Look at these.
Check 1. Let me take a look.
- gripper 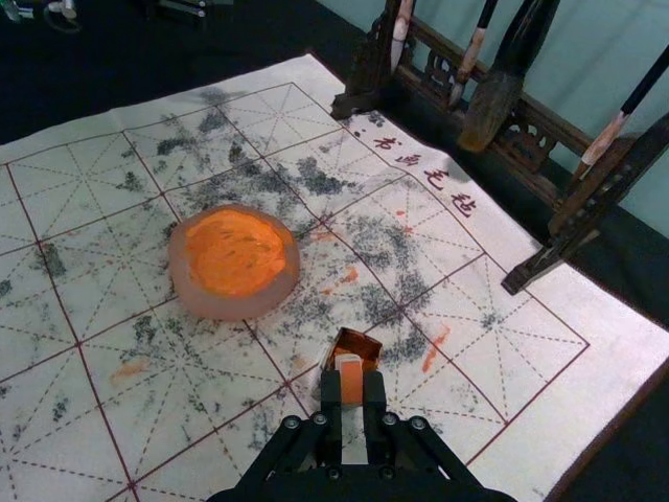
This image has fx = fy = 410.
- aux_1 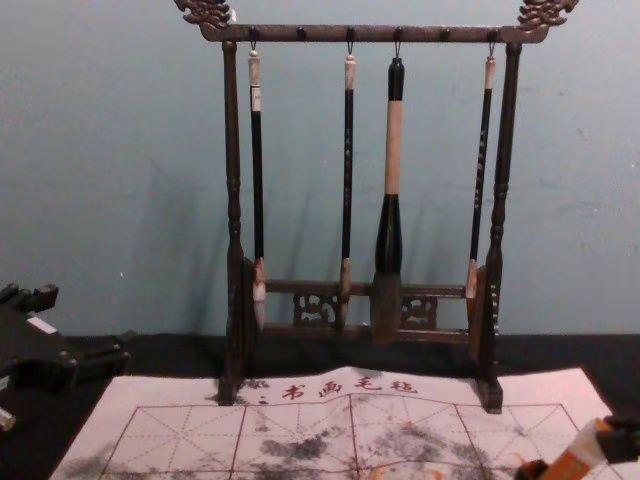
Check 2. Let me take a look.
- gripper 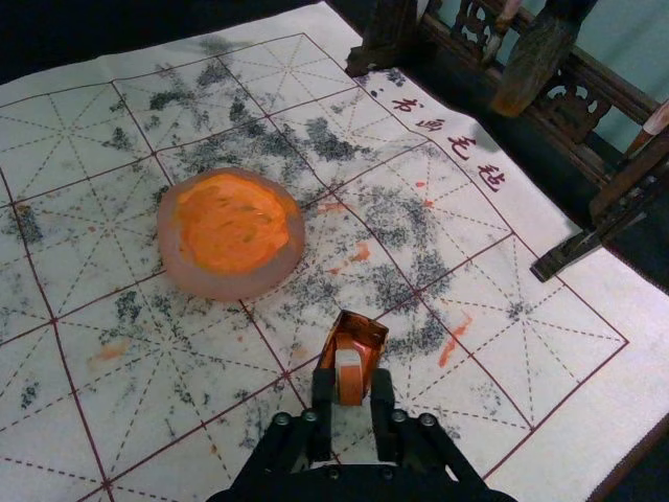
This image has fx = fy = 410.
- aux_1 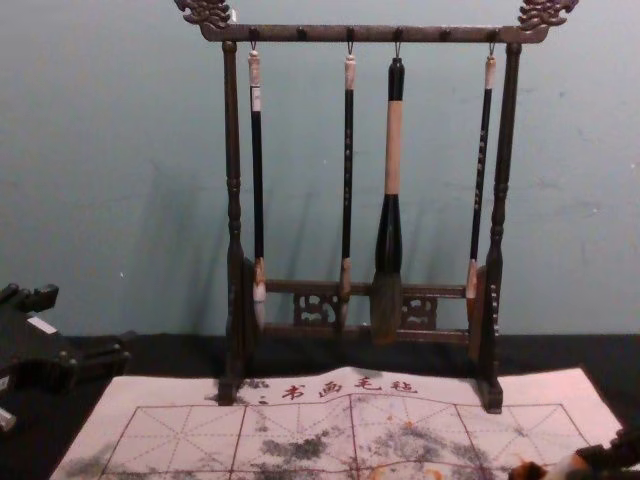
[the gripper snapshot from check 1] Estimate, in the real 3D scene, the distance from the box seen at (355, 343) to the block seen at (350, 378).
Around 8.5 centimeters
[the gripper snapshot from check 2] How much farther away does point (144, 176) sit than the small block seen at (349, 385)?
Around 14.3 centimeters
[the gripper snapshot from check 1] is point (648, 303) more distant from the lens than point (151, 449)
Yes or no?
Yes
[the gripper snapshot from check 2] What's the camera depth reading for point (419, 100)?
Around 37.8 centimeters
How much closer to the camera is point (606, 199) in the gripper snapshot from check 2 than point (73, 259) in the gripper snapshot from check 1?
4.3 centimeters
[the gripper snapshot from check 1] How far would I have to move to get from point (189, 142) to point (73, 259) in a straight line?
Around 15.5 centimeters
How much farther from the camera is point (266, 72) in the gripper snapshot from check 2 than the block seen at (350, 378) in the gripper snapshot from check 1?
22.4 centimeters
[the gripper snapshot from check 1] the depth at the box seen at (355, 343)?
Around 24.3 centimeters
